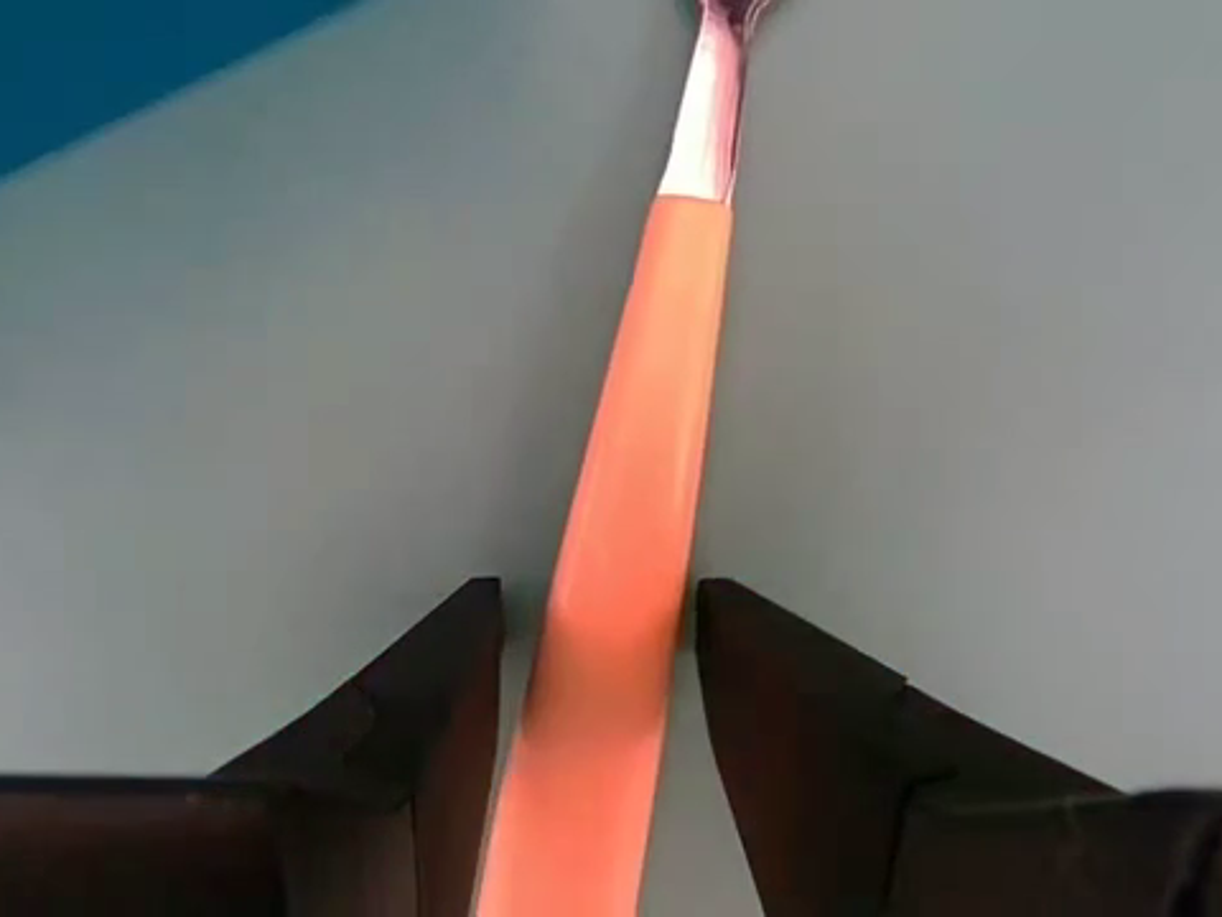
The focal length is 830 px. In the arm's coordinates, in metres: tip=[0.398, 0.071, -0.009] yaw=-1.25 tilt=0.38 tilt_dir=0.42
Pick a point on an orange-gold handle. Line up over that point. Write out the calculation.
Orange-gold handle: at (574, 689)
Where the gripper would land: (595, 610)
Gap right in the picture ≈ -0.003 m
Gap up in the picture ≈ -0.009 m
Picture right, in the arm's axes = (cos(yaw), sin(yaw)) = (cos(-1.25), sin(-1.25)) = (0.315, -0.949)
Picture up, in the arm's axes = (-sin(yaw), cos(yaw)) = (0.949, 0.315)
Move = gap right × picture right + gap up × picture up = -0.003 × (0.315, -0.949) + (-0.009) × (0.949, 0.315) = (-0.009, 0.000) m
Goal = tip + move = (0.398, 0.071) + (-0.009, 0.000) = (0.389, 0.071) m
Distance to move = √((-0.009)² + 0.000²) = 0.009 m
Lined up already (within 0.02 m)? 0.009 < 0.02, so yes
